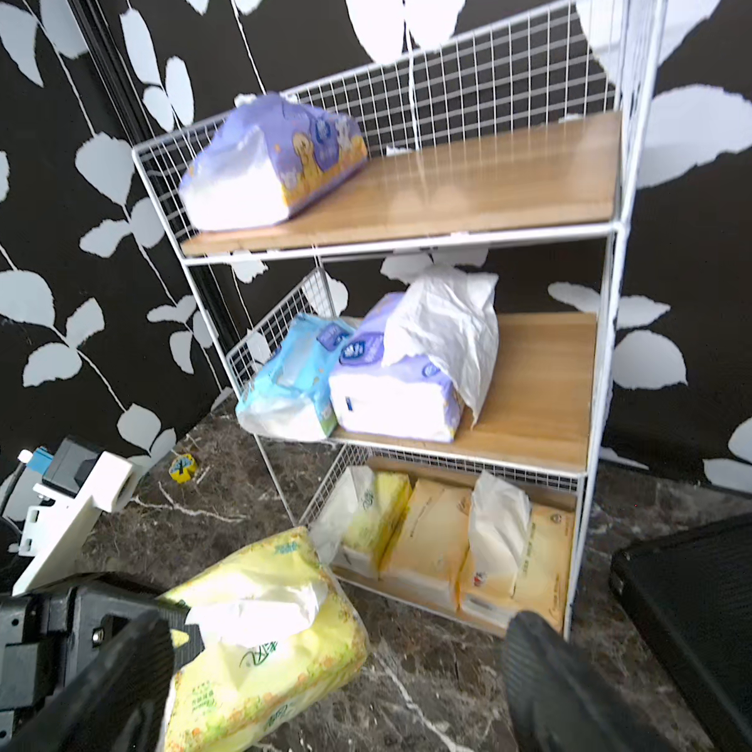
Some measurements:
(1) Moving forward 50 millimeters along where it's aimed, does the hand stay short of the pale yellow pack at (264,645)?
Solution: Yes.
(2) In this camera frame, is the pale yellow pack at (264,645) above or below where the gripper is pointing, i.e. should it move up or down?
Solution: Down.
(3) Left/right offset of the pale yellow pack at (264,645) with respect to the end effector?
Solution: Left by 40 millimeters.
